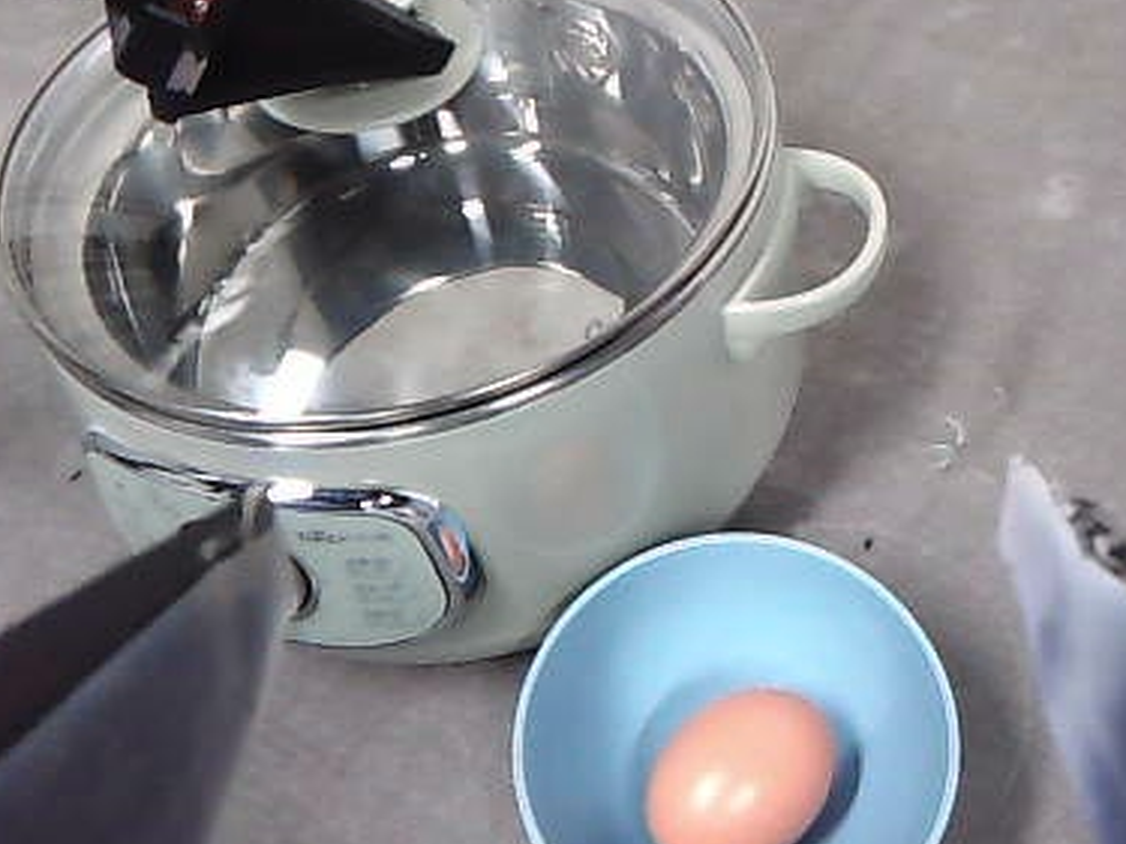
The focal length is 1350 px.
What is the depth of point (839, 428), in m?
0.496
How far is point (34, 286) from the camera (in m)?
0.397
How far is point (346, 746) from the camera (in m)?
0.431
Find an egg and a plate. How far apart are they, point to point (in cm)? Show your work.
Egg: pixel (746, 779), depth ~ 37.4 cm
Plate: pixel (578, 701), depth ~ 39.7 cm
Offset across the image ~ 5.0 cm
Depth offset = 39.7 - 37.4 = 2.3 cm
Total distance = sqrt(offset across the image**2 + depth offset**2) = sqrt(5.0**2 + 2.3**2) = 5.5 cm
